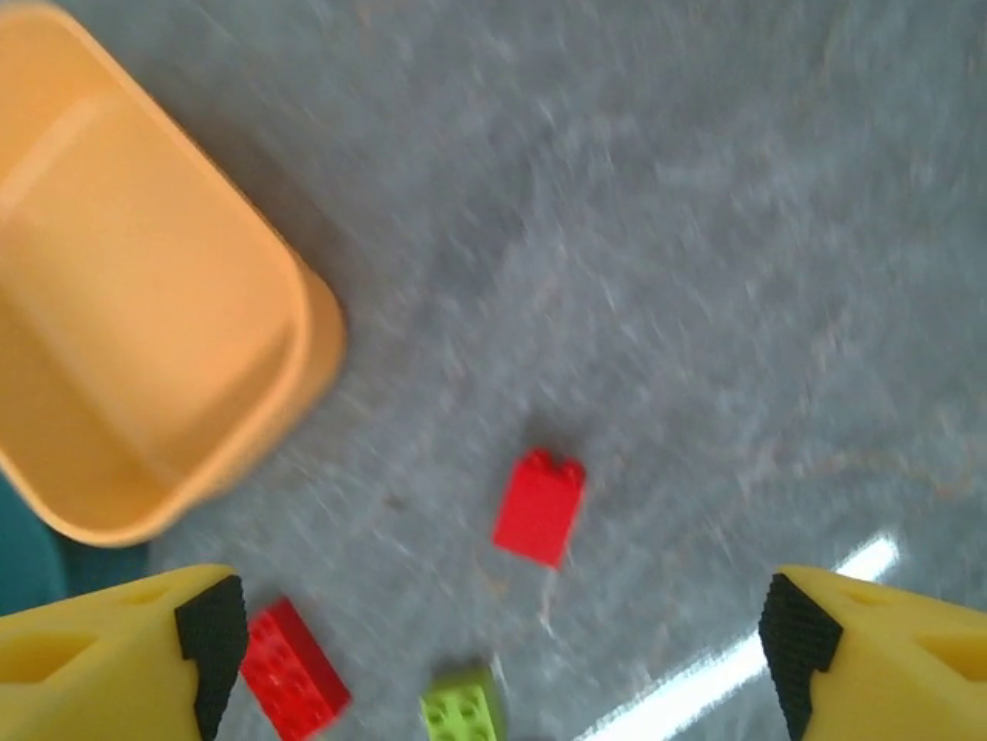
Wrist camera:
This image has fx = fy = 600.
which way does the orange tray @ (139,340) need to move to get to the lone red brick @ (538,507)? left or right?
right
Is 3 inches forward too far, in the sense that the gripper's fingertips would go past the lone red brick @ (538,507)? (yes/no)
no
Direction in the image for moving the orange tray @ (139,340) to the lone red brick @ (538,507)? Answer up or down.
down
